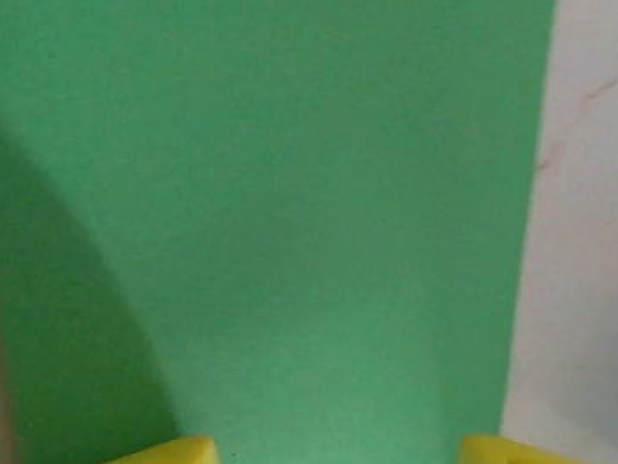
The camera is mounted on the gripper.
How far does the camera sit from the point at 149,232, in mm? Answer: 80 millimeters
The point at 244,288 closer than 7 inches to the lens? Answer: Yep
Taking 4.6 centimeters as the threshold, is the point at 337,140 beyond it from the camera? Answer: Yep
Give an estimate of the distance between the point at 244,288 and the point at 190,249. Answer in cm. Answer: 1.1 centimeters
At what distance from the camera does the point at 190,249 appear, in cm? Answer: 8.5 centimeters
